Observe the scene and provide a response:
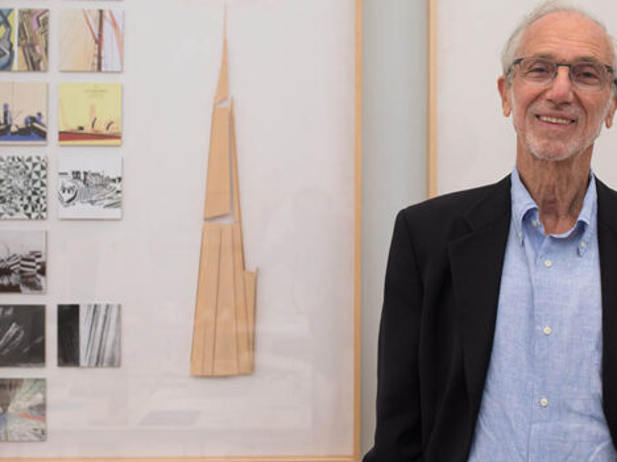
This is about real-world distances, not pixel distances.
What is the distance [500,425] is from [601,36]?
0.58 metres

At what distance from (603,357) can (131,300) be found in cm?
97

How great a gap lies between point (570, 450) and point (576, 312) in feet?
0.63

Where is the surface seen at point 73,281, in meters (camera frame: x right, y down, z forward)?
(-0.48, 0.10, 1.65)

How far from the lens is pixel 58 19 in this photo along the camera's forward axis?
1.63m

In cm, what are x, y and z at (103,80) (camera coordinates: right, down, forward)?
(-42, -31, 163)

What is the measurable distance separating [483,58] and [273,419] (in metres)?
0.86

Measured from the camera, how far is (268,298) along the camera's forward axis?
162 cm

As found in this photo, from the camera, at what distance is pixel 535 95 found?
1096mm

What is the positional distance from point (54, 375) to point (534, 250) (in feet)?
3.43

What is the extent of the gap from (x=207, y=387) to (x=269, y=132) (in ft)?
1.79

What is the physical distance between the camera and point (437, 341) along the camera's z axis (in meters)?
1.15

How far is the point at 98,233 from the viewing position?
165cm

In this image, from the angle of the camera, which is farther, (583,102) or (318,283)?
(318,283)

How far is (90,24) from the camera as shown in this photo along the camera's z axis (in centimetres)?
163

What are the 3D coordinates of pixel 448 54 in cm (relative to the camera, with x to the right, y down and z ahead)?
(29, -36, 157)

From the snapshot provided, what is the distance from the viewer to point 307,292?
5.31 ft

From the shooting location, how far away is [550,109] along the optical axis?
109 cm

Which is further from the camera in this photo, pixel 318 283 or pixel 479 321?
pixel 318 283

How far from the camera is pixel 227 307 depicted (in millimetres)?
1626

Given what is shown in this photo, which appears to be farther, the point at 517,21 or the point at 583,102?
the point at 517,21
